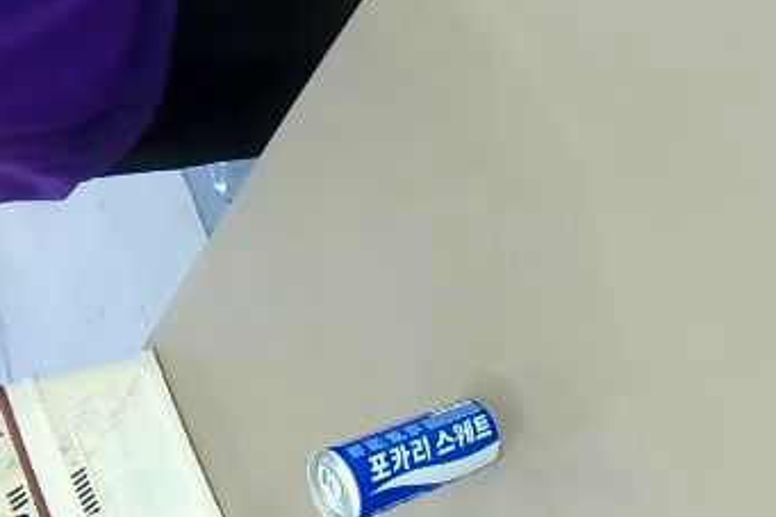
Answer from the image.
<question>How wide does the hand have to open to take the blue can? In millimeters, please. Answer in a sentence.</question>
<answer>The estimated width of the blue can is 47 millimeters.</answer>
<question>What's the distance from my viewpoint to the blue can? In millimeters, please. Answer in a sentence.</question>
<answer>The scene depth at the blue can is 507 millimeters.</answer>
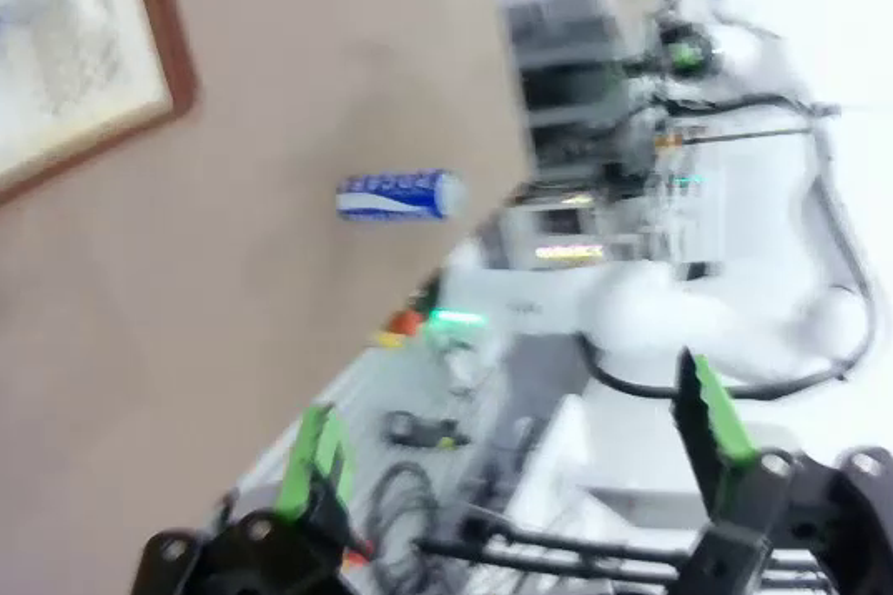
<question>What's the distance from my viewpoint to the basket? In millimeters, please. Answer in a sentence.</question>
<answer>The scene depth at the basket is 270 millimeters.</answer>
